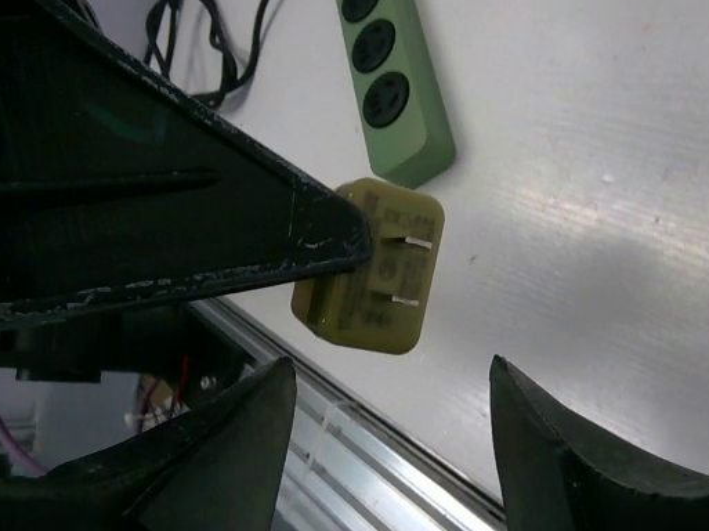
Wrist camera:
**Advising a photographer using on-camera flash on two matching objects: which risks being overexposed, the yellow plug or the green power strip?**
the yellow plug

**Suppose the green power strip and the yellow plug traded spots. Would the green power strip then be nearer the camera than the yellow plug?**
yes

